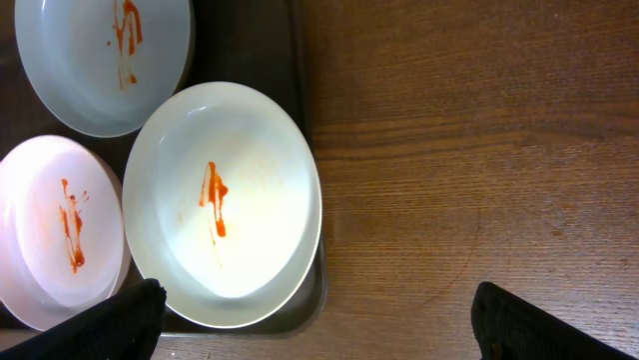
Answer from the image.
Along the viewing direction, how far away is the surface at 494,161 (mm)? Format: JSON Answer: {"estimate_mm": 221}
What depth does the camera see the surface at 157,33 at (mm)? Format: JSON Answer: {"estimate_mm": 286}
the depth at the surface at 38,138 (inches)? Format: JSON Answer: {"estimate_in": 12.2}
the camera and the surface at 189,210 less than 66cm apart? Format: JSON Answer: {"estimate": true}
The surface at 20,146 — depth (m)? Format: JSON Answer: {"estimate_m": 0.317}
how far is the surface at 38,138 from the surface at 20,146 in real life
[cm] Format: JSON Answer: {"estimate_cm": 2.5}
